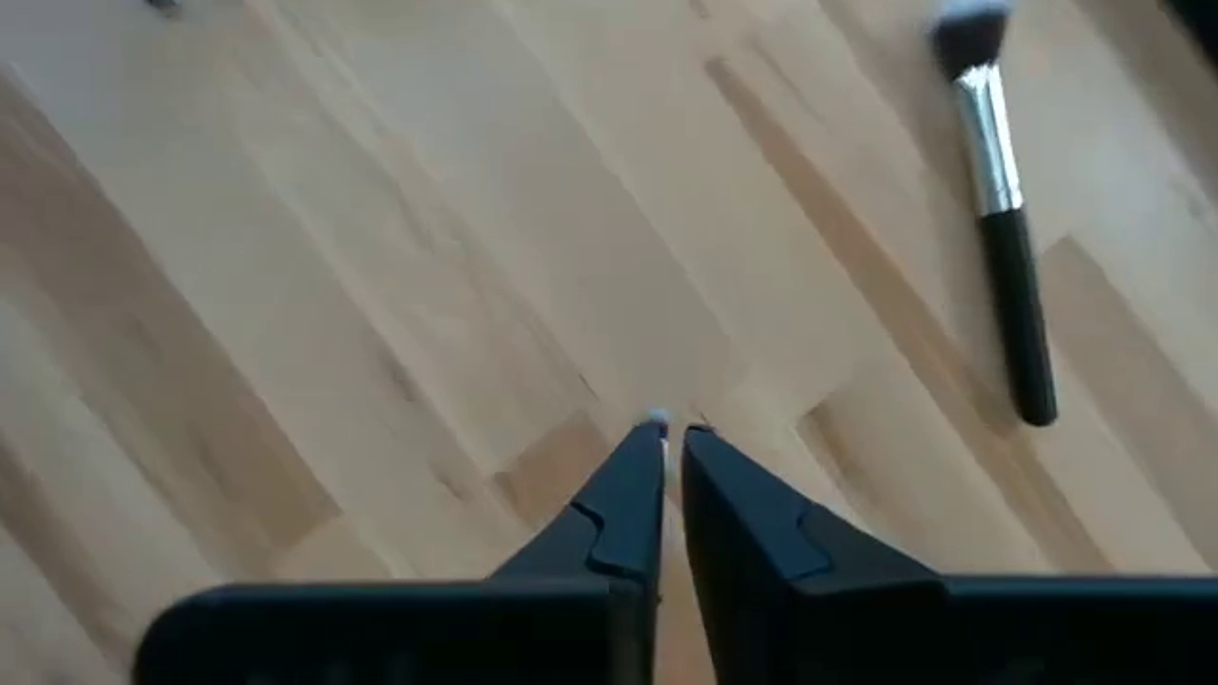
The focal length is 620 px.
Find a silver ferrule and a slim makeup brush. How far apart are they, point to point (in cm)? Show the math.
Silver ferrule: pixel (979, 84), depth ≈ 19.0 cm
Slim makeup brush: pixel (1017, 303), depth ≈ 19.3 cm
Gap across the image ≈ 6.9 cm
Depth gap = 19.3 - 19.0 = 0.3 cm
Distance = √(gap across the image² + depth gap²) = √(6.9² + 0.3²) = 6.9 cm
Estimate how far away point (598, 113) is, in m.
0.195
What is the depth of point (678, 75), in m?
0.196
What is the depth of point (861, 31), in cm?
19.8
